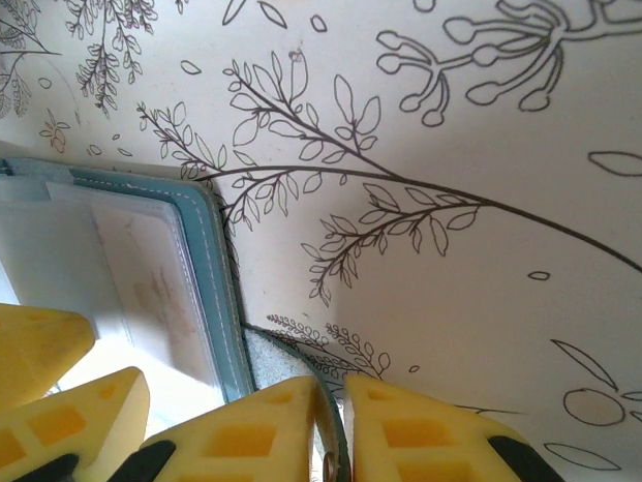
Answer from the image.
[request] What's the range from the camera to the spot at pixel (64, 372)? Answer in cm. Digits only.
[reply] 13.7
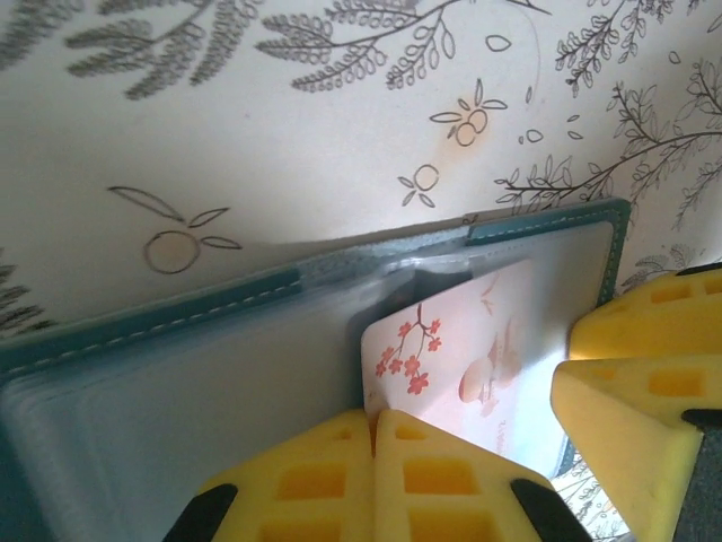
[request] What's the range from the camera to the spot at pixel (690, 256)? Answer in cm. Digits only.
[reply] 15.7
